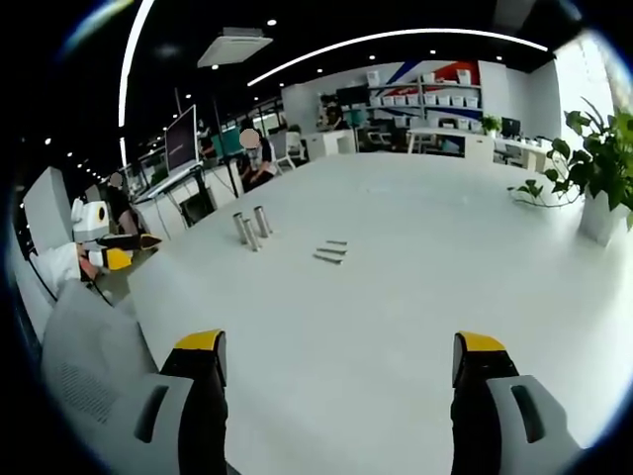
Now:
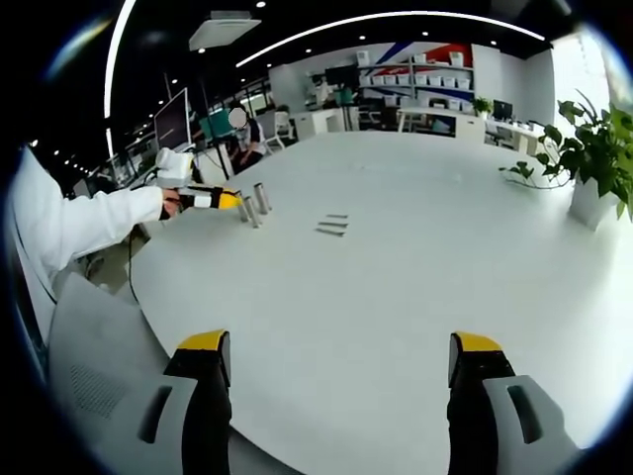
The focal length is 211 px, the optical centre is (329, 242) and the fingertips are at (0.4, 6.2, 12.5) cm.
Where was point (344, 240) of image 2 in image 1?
[343, 266]
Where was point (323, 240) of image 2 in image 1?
[321, 266]
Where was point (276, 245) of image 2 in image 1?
[273, 270]
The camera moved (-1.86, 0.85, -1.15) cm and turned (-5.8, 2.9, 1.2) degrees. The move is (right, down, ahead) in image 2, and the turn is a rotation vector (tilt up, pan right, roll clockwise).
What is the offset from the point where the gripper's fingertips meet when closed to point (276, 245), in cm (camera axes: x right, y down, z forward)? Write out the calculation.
Match in image 1: (273, 270)
Lens distortion: small
Without the rotation = (273, 270) rotated by (5.8, -2.9, -1.2) degrees = (262, 250)
Shift in x = 262 - 276 = -14 px
Pixels from centre = 262 - 329 = -67 px
Depth = (focal length * move right - pixels from centre * move ahead) / shift = (211 * (-1.86) - (-67) * (-1.15)) / (-14) = (-392.46 - 77.05) / (-14) = -469.51 / (-14) = 33.5 cm
Right of the camera ≈ -8.6 cm
Down from the camera ≈ 0.6 cm
From the fingertips = (right, down, depth) - fingertips = (-8.6, 0.6, 33.5) - (0.4, 6.2, 12.5) = (-9.0, -5.6, 21.0) cm
Between the fingers? no
